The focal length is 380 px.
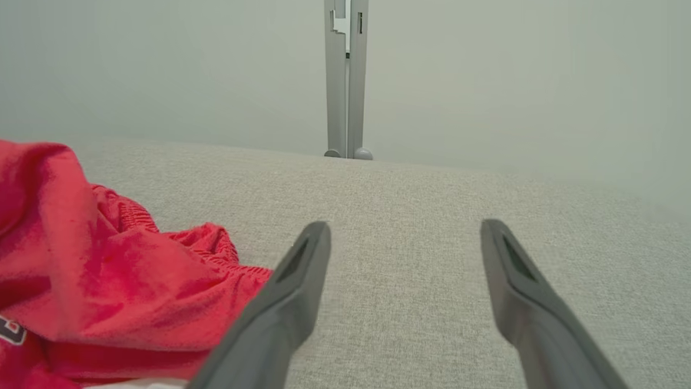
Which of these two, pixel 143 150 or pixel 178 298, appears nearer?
pixel 178 298

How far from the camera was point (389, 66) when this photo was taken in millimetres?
715

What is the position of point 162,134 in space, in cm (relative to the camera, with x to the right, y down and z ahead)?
(-38.5, -12.7, 85.4)

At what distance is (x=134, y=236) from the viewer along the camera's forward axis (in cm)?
21.0

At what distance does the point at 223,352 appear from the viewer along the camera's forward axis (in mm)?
71

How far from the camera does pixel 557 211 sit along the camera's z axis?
1.198ft

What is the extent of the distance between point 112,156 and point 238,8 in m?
0.394

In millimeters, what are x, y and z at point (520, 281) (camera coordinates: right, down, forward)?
(38, 19, 79)

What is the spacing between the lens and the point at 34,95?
85.5 centimetres

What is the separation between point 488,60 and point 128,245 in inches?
25.86

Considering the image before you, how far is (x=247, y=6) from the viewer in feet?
2.294

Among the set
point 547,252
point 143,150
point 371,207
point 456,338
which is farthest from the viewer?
point 143,150

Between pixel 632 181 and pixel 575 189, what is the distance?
45.6 cm

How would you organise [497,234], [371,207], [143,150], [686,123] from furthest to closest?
[686,123]
[143,150]
[371,207]
[497,234]

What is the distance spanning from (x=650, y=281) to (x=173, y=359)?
0.342m

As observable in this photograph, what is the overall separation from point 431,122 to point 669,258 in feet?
1.657

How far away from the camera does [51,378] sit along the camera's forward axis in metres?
0.196

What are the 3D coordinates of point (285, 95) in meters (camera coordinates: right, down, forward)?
(-0.116, -0.195, 0.768)

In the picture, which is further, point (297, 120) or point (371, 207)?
point (297, 120)

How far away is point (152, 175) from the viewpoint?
1.329 feet

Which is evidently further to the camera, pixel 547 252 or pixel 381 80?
pixel 381 80

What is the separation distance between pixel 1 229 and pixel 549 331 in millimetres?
272

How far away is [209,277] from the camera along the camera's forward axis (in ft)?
0.667
